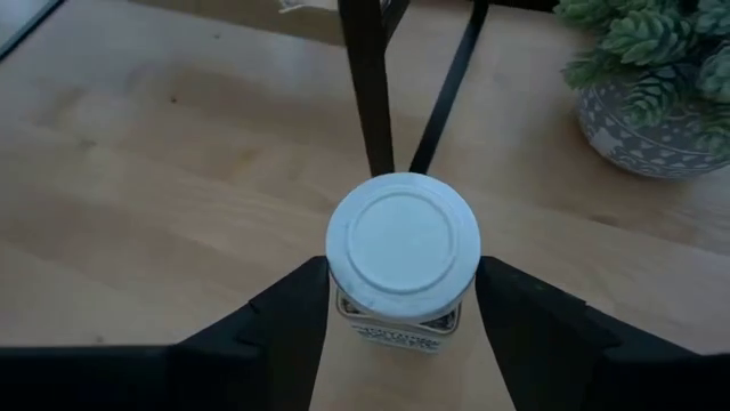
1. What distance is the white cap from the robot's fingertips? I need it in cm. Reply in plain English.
From the fingertips, the distance to the white cap comes to 0.9 centimetres.
